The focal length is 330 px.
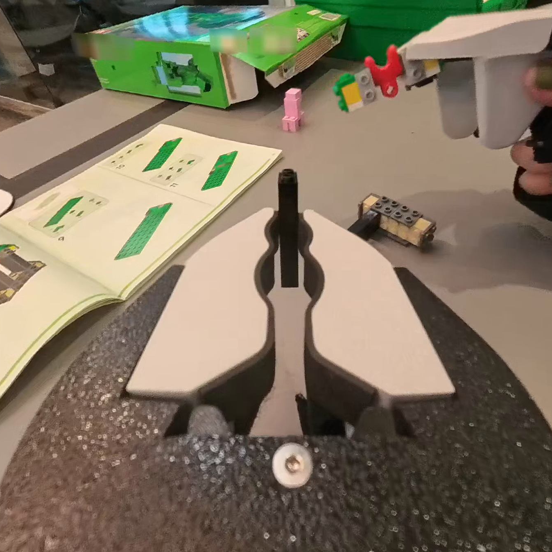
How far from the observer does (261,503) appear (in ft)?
0.165

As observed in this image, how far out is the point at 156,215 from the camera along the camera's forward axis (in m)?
0.278

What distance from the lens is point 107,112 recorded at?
444 millimetres

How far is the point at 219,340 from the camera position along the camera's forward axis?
0.077 meters

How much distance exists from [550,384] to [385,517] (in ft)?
0.545

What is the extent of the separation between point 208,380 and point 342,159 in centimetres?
28.5

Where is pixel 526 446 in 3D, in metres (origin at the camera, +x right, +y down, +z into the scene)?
(0.042, 0.028, 0.058)

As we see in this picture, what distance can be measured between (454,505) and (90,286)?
8.97 inches

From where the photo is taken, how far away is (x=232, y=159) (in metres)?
0.323

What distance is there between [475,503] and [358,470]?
1.6cm

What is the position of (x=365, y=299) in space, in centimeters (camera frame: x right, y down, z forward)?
(2.3, 0.5, 8.5)

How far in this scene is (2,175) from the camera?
358 millimetres

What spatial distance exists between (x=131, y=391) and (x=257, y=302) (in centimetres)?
3.3

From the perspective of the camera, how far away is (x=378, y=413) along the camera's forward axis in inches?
2.47

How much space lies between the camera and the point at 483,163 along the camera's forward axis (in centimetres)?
27.8

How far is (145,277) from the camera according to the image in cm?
23.4

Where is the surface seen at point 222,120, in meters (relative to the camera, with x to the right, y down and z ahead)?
(-0.066, -0.198, 0.390)
